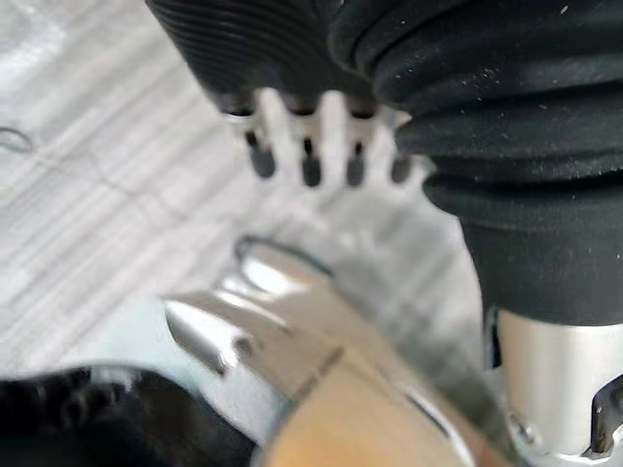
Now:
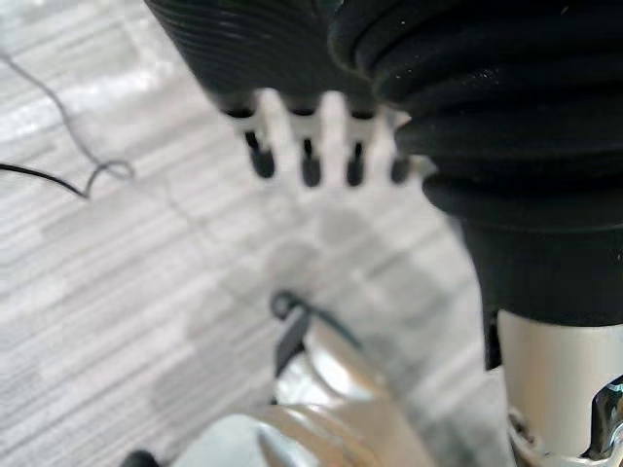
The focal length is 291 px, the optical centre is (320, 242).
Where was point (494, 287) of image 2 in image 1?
on the gripper
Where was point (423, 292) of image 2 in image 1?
[383, 207]
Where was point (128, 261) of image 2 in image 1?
[78, 237]
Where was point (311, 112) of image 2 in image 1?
on the gripper
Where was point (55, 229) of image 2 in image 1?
out of view
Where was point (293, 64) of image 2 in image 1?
on the gripper
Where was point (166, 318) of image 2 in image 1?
[133, 284]
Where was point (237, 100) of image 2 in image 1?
on the gripper
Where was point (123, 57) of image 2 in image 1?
[19, 29]
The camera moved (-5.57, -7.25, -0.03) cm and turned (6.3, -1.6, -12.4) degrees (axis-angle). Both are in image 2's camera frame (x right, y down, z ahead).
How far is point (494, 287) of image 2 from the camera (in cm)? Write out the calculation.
Match in image 1: it moves with the camera, so can't triangulate
Estimated depth: about 7.6 cm
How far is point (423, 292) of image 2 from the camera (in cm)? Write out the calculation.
Match in image 1: (383, 207)
Lens distortion: small
Without the rotation = (383, 207) rotated by (-6.3, 1.6, 12.4) degrees = (394, 254)
Parallax in y = 254 - 292 = -38 px
Pixels from centre = 254 - 242 = 12 px
Depth = (focal length * move down - pixels from centre * move ahead) / parallax = (291 * (-7.25) - 12 * (-0.03)) / (-38) = (-2109.75 - (-0.36)) / (-38) = -2109.39 / (-38) = 55.5 cm
